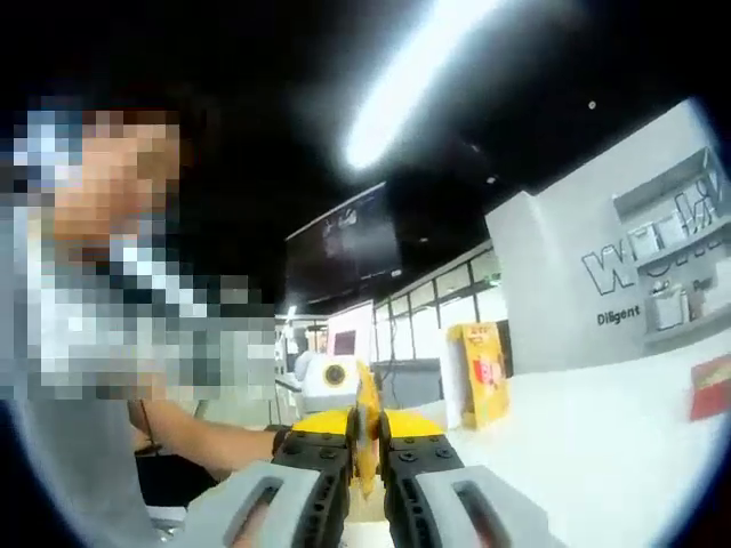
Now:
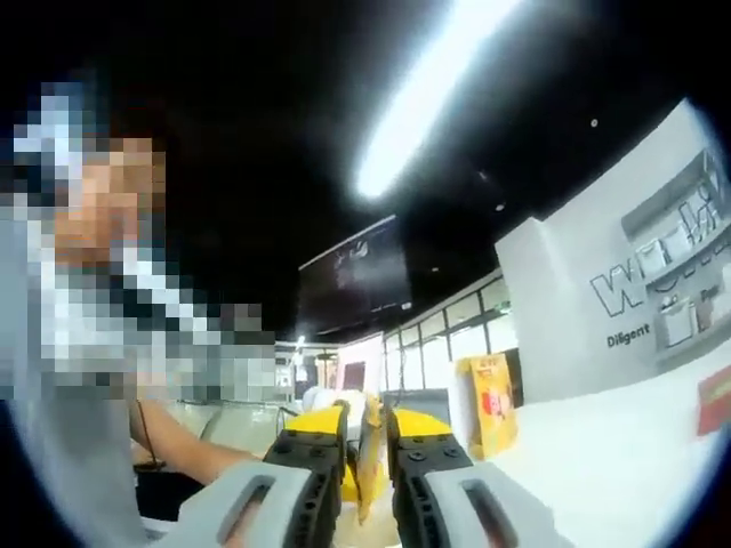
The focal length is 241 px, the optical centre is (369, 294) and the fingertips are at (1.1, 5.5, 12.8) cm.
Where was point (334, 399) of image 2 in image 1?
[326, 365]
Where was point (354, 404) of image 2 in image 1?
[345, 371]
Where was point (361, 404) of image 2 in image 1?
[354, 371]
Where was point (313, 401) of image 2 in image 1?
[306, 369]
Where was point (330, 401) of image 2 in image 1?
[323, 368]
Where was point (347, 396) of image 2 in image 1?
[339, 361]
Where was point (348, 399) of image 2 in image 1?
[341, 363]
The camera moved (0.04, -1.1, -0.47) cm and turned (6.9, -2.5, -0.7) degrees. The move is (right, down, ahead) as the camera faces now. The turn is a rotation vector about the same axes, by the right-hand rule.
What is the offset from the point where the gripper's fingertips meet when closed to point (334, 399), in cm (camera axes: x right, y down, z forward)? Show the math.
Match in image 1: (326, 365)
Lens distortion: small
Corrected for the turn = (326, 365) rotated by (-6.9, 2.5, 0.7) degrees = (334, 397)
Shift in y = 397 - 399 = -2 px, too small to triangulate
Depth: about 26.1 cm
Right of the camera: about -4.2 cm
Down from the camera: about 12.2 cm
Offset = (right, down, depth) - fingertips = (-4.2, 12.2, 26.1) - (1.1, 5.5, 12.8) = (-5.3, 6.7, 13.3) cm
Is that point where the fingertips would close? no
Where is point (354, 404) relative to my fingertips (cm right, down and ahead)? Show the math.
Match in image 1: (345, 371)
Lens distortion: small
Corrected for the turn = (345, 371) rotated by (-6.9, 2.5, 0.7) degrees = (354, 404)
Shift in x = 354 - 354 = 0 px, too small to triangulate
Depth: about 26.1 cm
Right of the camera: about -1.8 cm
Down from the camera: about 12.9 cm
Offset = (right, down, depth) - fingertips = (-1.8, 12.9, 26.1) - (1.1, 5.5, 12.8) = (-2.9, 7.4, 13.3) cm
Is that point where the fingertips would close? no
